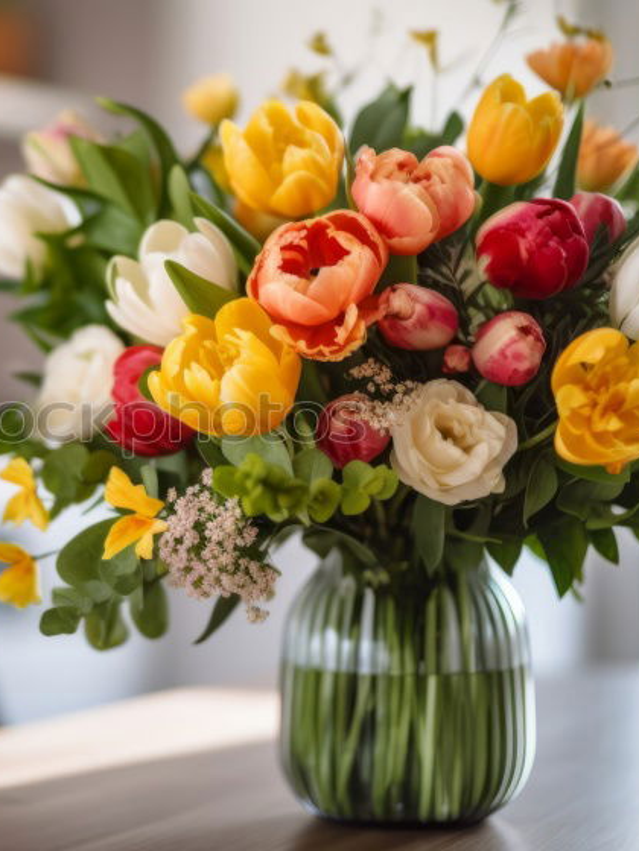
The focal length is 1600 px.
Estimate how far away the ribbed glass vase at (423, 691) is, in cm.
101.4
